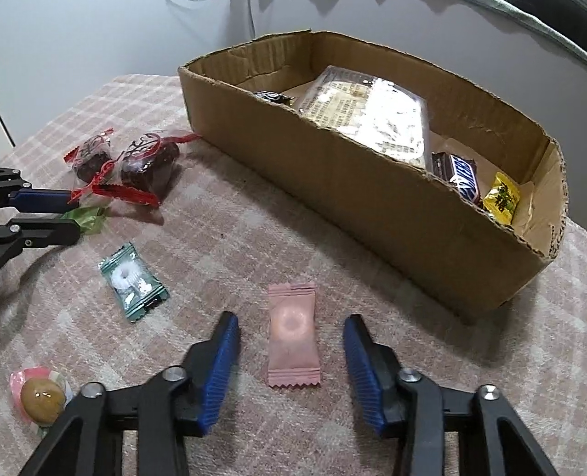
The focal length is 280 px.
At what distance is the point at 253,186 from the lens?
18.1cm

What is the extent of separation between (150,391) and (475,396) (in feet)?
0.311

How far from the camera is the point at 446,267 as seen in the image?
0.112 m

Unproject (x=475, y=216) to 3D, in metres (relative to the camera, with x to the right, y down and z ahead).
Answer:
(0.064, -0.008, 0.085)

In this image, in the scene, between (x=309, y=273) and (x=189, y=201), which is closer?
(x=309, y=273)

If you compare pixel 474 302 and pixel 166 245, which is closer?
pixel 474 302

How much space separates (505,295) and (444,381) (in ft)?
0.160

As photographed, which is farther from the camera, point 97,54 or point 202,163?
point 97,54

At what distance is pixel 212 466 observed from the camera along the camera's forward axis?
0.083 metres

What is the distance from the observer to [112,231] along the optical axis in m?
0.158

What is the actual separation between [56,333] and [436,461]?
17.9 cm

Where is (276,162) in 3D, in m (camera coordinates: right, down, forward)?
(-0.010, -0.043, 0.159)

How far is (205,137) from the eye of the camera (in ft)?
0.679

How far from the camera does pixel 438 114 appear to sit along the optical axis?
0.709ft

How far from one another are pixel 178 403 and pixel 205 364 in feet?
0.059

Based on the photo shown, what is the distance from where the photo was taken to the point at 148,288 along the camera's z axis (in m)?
0.129

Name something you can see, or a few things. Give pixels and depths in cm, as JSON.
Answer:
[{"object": "checked tablecloth", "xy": [455, 353], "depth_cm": 11.5}, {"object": "cardboard box", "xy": [378, 198], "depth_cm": 11.7}]

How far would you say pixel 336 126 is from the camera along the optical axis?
0.487 ft
